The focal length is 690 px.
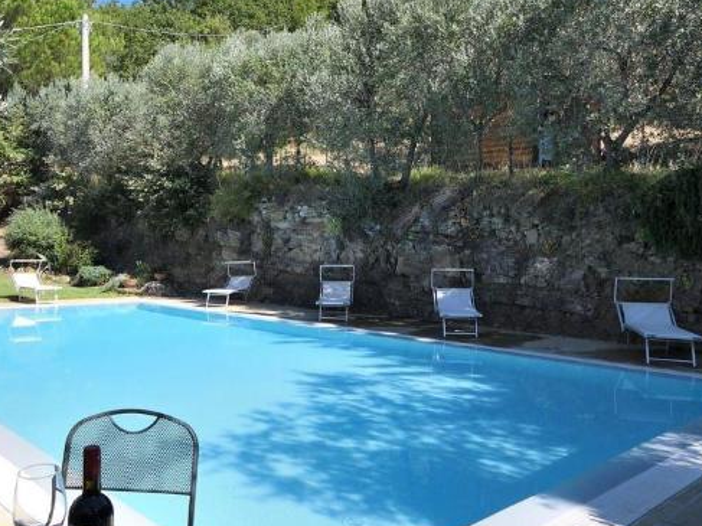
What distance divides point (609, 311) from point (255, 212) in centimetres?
672

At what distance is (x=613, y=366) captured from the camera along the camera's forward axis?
318 inches

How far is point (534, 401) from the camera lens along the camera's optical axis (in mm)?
7207

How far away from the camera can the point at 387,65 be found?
11.9 metres

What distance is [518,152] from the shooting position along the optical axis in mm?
13149

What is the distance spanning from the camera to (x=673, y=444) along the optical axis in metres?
5.06

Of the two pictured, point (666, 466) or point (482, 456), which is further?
point (482, 456)

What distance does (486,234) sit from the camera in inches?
436

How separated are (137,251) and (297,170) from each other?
486cm

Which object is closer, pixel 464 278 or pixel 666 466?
pixel 666 466

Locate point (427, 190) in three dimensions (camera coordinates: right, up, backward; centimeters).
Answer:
(124, 123, -1190)

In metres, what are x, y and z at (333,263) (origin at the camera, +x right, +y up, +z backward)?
(-0.35, 0.01, -12.59)

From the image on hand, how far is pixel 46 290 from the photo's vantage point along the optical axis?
1380 centimetres

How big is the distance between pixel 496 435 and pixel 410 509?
68.8 inches

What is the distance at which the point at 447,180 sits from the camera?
11731 mm

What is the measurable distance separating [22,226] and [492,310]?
37.2 ft

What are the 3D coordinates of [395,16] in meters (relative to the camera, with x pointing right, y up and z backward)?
(0.73, 4.22, -11.86)

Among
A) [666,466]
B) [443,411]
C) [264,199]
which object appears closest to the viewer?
[666,466]

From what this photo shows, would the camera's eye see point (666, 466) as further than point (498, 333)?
No

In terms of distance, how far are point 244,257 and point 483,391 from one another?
743 cm

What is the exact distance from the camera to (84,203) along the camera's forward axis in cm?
1691

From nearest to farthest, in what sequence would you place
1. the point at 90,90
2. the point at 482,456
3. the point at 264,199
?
the point at 482,456 → the point at 264,199 → the point at 90,90

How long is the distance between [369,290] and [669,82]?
546cm
